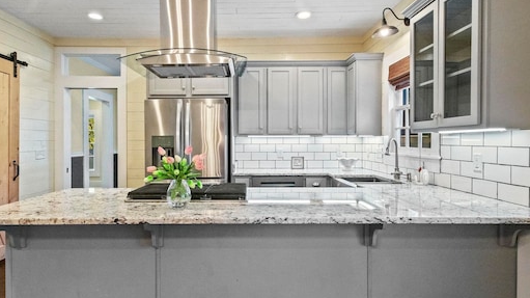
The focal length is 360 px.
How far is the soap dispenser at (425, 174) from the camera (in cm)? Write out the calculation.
Edges: (423, 166), (425, 185)
True span ≈ 15.9 cm
Apparent span = sqrt((425 - 423)^2 + (185 - 166)^2) = 19 px
Distance from the camera = focal length * true span / apparent span = 360 * 15.9 / 19 = 301.3 cm
